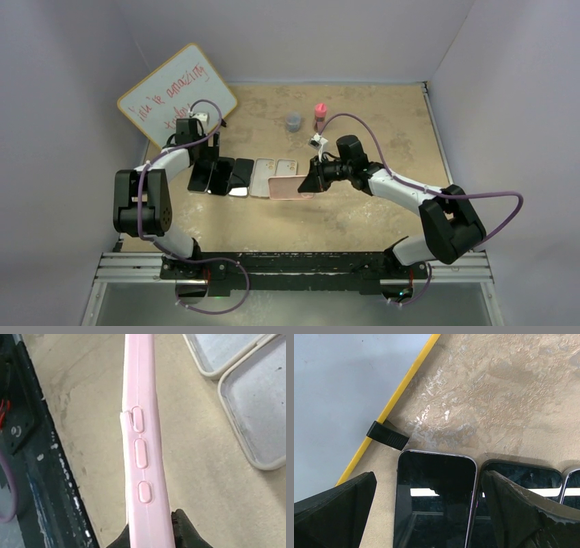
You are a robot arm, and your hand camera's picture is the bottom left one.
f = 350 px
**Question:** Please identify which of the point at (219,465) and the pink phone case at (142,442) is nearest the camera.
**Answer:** The pink phone case at (142,442).

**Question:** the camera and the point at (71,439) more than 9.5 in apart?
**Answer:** Yep.

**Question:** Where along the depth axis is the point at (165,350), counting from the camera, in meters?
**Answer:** 0.298 m.

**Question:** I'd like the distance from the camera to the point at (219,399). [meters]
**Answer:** 0.256 m.

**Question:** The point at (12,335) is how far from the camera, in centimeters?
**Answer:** 49.0 cm.

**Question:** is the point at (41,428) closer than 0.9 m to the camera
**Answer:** Yep.

